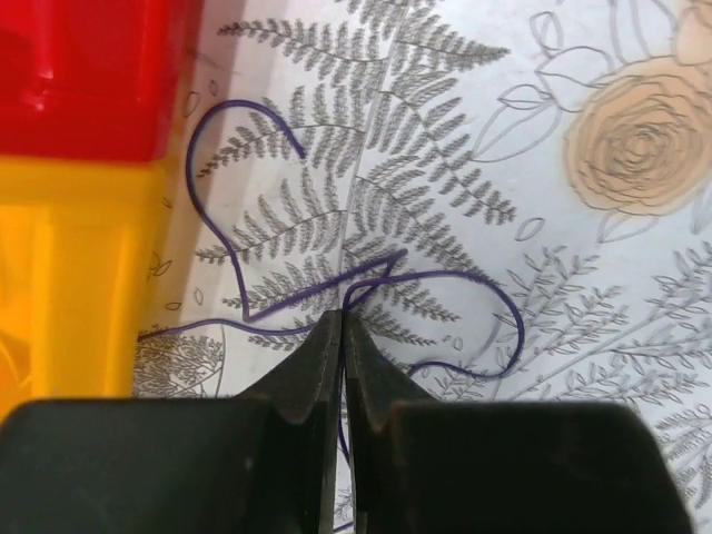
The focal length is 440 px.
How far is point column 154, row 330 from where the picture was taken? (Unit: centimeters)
Approximately 17.1 centimeters.
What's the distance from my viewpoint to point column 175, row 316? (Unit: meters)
Approximately 0.167 meters.
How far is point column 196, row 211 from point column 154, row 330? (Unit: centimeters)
Approximately 5.6 centimeters.
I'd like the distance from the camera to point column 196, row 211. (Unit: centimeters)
Approximately 14.6 centimeters.
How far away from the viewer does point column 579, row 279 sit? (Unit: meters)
Approximately 0.135 meters.
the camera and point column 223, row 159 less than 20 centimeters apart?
Yep.
